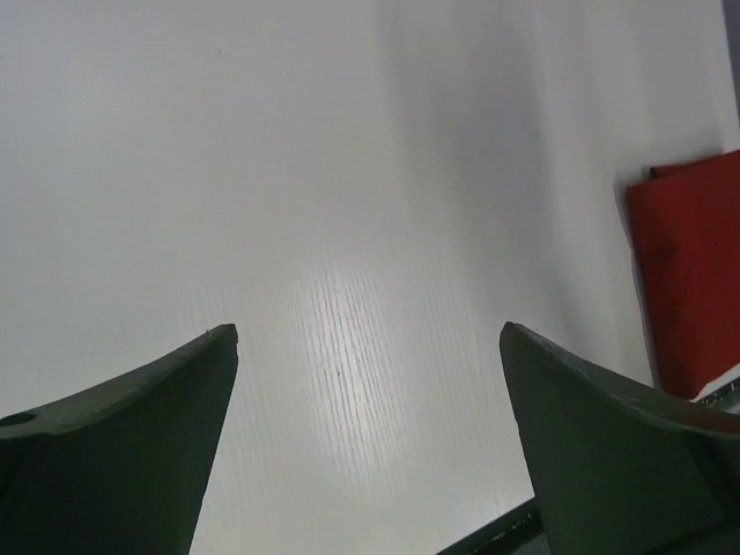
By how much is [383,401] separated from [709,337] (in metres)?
0.407

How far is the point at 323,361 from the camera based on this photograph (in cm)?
32.5

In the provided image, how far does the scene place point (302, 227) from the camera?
320mm

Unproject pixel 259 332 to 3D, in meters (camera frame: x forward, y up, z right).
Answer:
(0.305, -0.037, -0.077)

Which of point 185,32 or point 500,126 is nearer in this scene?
point 185,32

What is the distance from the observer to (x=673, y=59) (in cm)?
52.5

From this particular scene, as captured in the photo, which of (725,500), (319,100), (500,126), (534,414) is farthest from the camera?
(500,126)

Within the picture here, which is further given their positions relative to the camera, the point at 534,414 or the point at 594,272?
the point at 594,272

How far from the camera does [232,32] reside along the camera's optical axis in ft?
0.990

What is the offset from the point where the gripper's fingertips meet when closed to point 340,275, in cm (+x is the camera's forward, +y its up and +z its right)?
(18.3, 1.9, -2.1)

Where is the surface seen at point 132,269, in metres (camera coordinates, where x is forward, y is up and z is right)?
(0.273, 0.005, -0.147)

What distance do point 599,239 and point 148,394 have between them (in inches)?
18.40

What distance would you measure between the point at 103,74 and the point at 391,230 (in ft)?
0.701

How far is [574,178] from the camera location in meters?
0.444

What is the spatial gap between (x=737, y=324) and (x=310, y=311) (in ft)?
1.742

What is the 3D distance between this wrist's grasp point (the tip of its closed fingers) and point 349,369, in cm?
19.2

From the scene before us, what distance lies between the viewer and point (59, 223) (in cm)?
25.7

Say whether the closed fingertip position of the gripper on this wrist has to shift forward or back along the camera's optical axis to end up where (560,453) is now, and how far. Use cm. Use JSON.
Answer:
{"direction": "back", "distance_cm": 4.7}

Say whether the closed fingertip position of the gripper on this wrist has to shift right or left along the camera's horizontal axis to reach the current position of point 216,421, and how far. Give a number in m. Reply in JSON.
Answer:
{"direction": "left", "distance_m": 0.043}

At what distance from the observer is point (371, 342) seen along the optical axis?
342 mm

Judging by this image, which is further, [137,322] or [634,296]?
[634,296]

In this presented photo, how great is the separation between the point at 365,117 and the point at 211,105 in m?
0.113

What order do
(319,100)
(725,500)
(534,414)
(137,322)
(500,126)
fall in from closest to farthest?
(725,500) → (534,414) → (137,322) → (319,100) → (500,126)

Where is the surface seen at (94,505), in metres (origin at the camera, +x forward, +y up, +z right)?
(0.073, -0.038, -0.046)

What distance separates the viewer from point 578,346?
0.441m

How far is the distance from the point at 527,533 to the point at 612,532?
38.3cm

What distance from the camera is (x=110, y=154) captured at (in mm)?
269
